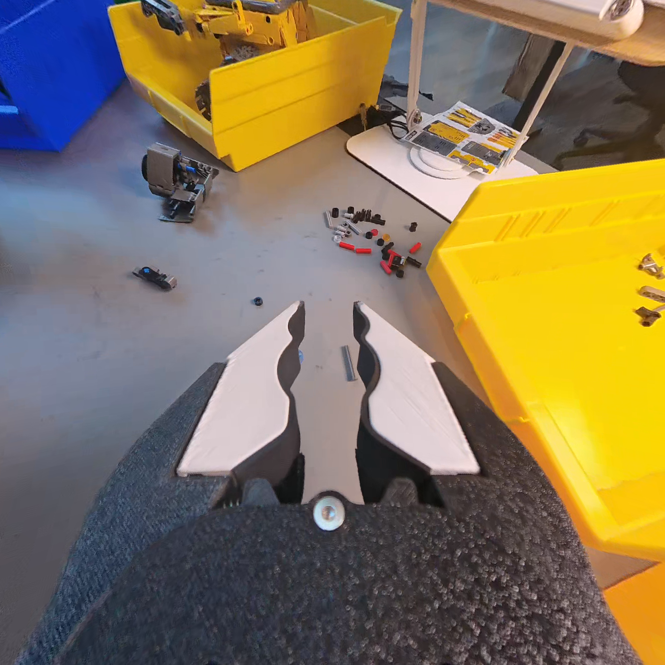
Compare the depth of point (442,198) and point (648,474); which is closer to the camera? point (648,474)
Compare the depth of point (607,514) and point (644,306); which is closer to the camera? point (607,514)
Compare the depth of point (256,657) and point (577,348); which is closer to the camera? point (256,657)
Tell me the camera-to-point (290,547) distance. approx. 1.9 in
